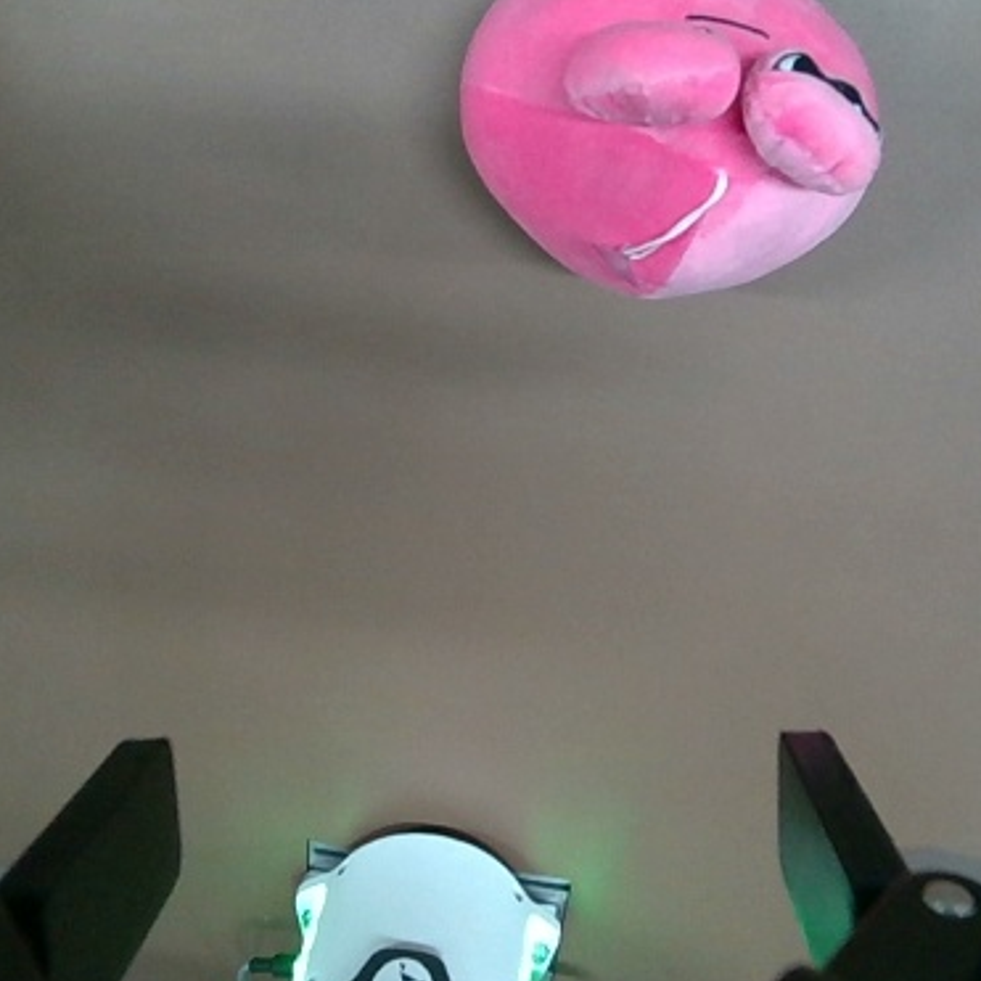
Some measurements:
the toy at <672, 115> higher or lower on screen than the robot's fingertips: higher
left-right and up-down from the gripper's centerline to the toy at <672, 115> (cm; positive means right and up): [5.6, 12.9]
